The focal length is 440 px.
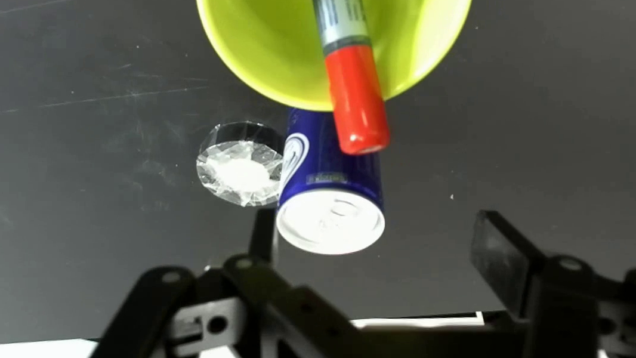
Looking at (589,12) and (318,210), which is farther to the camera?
(589,12)

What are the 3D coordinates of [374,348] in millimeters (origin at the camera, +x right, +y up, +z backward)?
(10, -31, -80)

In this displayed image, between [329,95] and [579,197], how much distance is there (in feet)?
0.90

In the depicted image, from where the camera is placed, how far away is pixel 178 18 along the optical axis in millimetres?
245

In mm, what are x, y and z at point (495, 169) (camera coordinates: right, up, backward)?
(131, 7, -332)

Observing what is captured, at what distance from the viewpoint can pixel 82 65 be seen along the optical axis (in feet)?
0.89

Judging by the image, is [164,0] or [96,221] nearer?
[164,0]

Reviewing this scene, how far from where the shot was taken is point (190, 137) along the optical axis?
31.5cm

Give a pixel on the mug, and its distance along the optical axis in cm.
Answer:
(259,34), 17.1 cm

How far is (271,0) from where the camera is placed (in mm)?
193

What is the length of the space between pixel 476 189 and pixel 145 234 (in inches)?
11.79

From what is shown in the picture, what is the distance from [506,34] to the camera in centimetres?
25.0

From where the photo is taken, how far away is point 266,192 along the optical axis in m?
0.33

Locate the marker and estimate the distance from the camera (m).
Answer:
(355, 90), 0.154 m

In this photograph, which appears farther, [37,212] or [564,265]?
[37,212]

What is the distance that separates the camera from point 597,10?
0.24 m

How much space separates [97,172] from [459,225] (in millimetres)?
307

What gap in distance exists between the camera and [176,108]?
29.5cm

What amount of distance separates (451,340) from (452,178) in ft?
0.85
